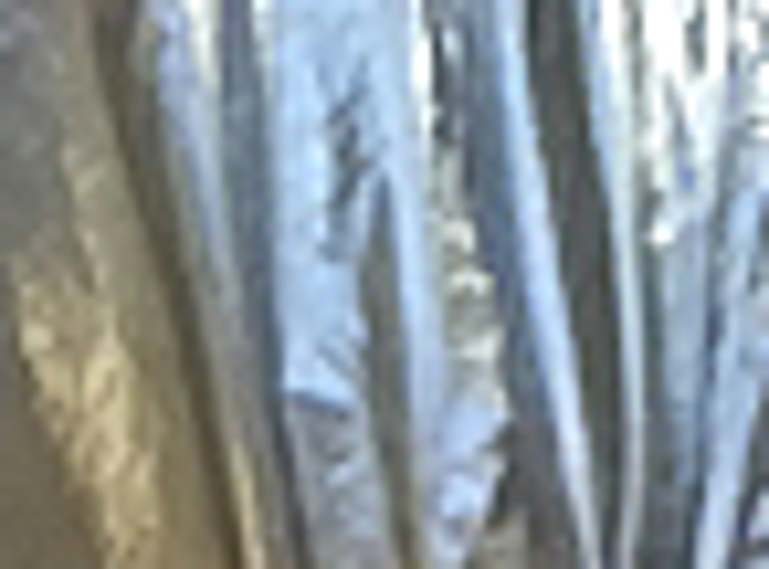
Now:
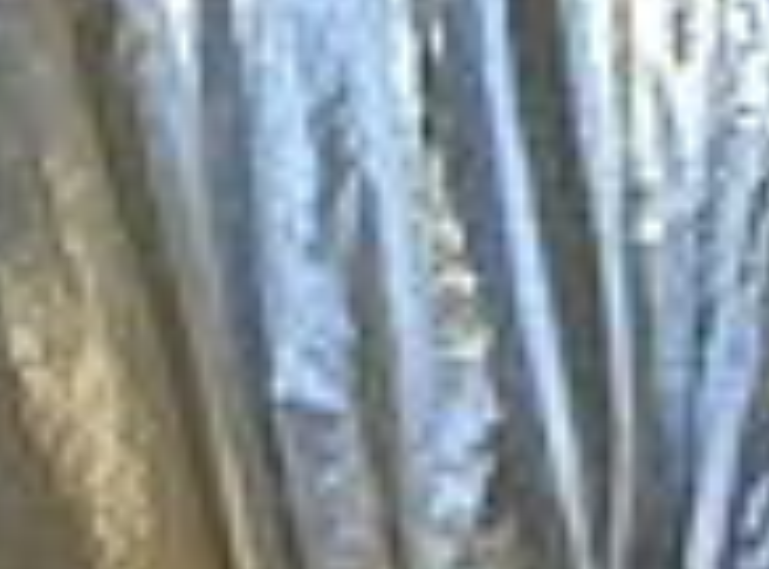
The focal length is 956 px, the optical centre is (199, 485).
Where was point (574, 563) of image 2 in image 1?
[583, 565]
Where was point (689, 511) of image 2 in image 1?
[699, 515]
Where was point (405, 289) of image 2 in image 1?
[417, 289]
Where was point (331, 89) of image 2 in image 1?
[348, 90]
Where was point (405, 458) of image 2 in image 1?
[415, 456]
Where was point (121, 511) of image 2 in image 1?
[130, 507]
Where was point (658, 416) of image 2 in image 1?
[668, 419]
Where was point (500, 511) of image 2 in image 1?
[509, 511]
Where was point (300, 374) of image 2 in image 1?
[311, 371]
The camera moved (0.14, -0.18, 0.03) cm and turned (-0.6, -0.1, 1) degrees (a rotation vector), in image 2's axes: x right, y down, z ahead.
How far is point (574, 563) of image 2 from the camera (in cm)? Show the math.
Match in image 1: (583, 565)
Lens distortion: small
Without the rotation = (583, 565) rotated by (0.6, 0.1, -1) degrees = (586, 548)
Shift in y = 548 - 563 = -15 px
Pixels from centre = 548 - 485 = 63 px
Depth = (focal length * move down - pixels from centre * move ahead) / shift = (956 * (-0.18) - 63 * 0.03) / (-15) = (-172.08 - 1.89) / (-15) = -173.97 / (-15) = 11.6 cm
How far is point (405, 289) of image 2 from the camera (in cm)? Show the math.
Match in image 1: (417, 289)
Lens distortion: small
Without the rotation = (417, 289) rotated by (0.6, 0.1, -1) degrees = (416, 275)
Shift in y = 275 - 289 = -14 px
Pixels from centre = 275 - 485 = -210 px
Depth = (focal length * move down - pixels from centre * move ahead) / shift = (956 * (-0.18) - (-210) * 0.03) / (-14) = (-172.08 - (-6.3)) / (-14) = -165.78 / (-14) = 11.8 cm
